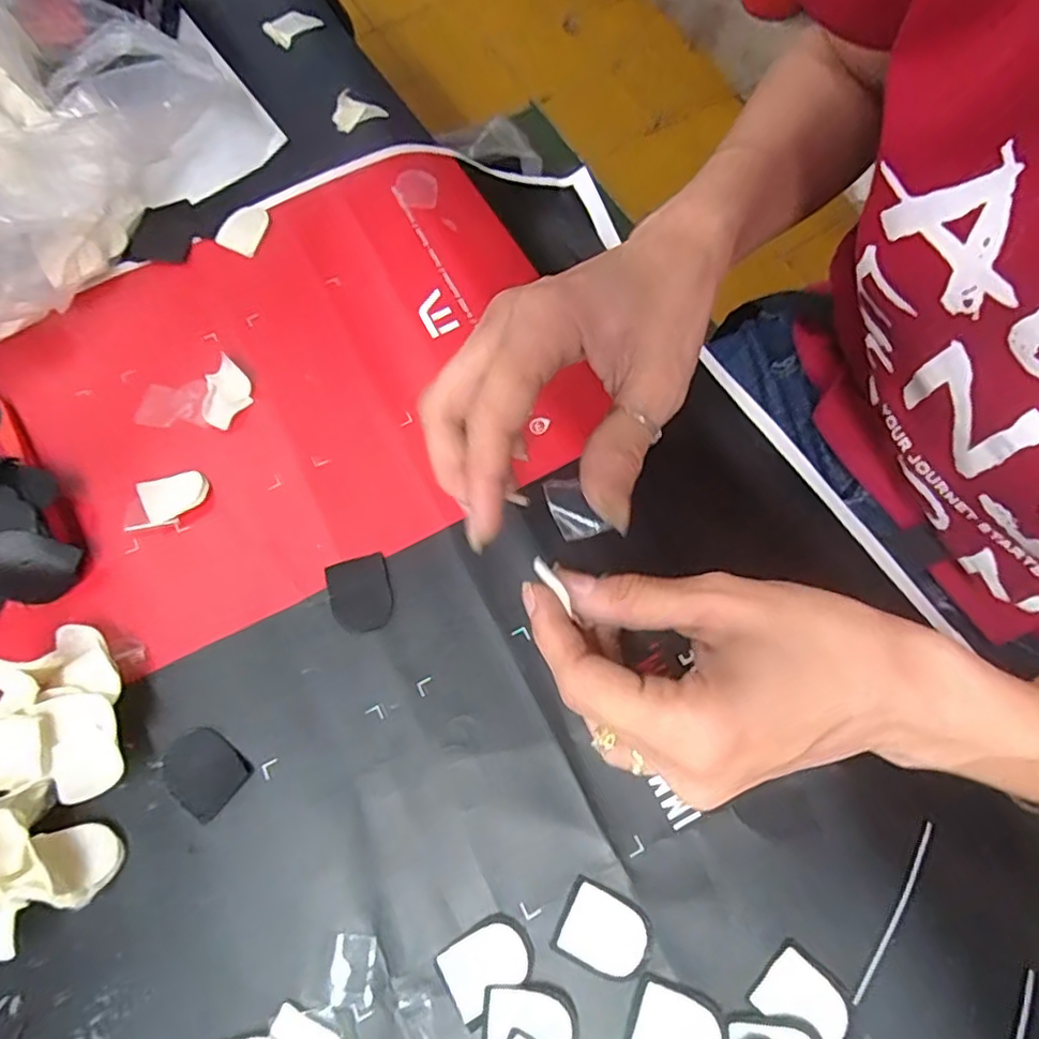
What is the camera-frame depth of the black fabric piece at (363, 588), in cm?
30.2
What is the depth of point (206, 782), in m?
0.272
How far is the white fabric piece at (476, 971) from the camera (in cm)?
25.0
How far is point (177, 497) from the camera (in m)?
0.317
